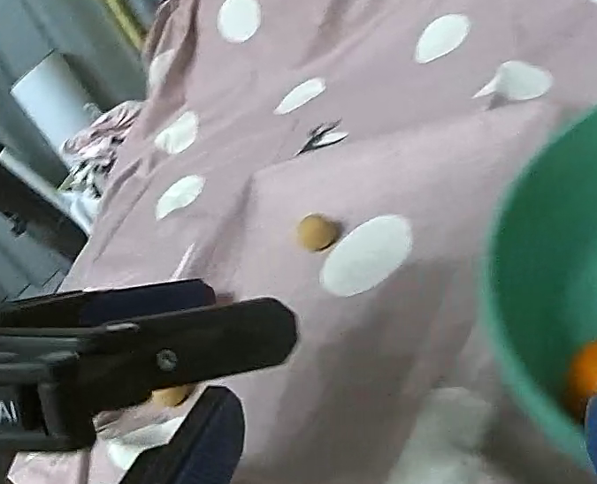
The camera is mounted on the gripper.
more distant of pixel [217, 24] / pixel [167, 234]:
pixel [217, 24]
far object pixel [62, 309] vs pixel [172, 466]:
pixel [62, 309]
pixel [99, 263] z-depth:
0.636 m
Euclidean distance pixel [241, 356] to pixel [172, 466]:
0.055 m
depth reading for pixel [241, 356]:
0.140 m
camera range to pixel [122, 329]:
0.121 m
